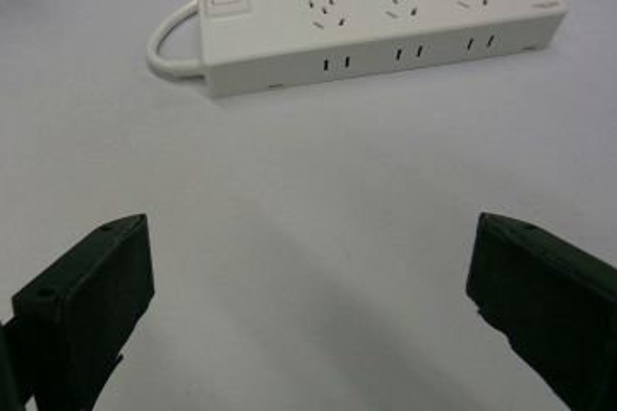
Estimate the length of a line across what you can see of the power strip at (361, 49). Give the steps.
Real size ≈ 25.3 cm
Opposite edges: (146, 49), (542, 49)
Size in pixels = 542 − 146 = 396 px
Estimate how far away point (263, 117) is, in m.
0.216
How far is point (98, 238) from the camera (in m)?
0.081
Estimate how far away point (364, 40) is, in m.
0.210
